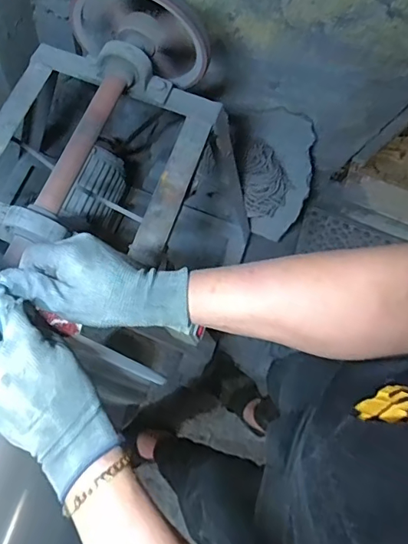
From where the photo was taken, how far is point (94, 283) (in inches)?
14.56

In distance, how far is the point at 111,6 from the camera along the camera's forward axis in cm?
62.3

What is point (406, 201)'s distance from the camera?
1285mm

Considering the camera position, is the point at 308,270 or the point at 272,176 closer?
the point at 308,270

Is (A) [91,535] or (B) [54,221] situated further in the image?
(B) [54,221]

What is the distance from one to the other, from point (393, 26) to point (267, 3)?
0.22 meters

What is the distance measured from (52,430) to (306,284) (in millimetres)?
225

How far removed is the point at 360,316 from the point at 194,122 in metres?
0.45

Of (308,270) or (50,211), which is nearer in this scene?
(308,270)

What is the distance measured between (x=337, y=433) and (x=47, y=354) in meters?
0.21

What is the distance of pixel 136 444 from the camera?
44.28 inches

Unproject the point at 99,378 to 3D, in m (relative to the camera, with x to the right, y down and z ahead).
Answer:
(-0.108, 0.099, 0.463)

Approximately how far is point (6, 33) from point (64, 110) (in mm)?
332

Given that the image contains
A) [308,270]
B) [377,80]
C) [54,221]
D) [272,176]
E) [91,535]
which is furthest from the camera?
[272,176]

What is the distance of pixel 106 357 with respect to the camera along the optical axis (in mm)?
441

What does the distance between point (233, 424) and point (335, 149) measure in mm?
718

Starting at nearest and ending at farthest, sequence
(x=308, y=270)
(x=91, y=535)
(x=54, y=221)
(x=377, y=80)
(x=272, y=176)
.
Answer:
(x=91, y=535)
(x=308, y=270)
(x=54, y=221)
(x=377, y=80)
(x=272, y=176)

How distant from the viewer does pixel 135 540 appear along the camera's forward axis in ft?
1.06

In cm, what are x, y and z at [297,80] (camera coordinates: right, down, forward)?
(20.6, -43.0, 95.3)

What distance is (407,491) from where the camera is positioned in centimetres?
29.1

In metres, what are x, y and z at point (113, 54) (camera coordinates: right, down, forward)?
(-0.144, -0.348, 0.632)

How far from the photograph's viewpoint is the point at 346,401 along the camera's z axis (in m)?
0.42

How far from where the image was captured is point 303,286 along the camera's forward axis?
388 mm
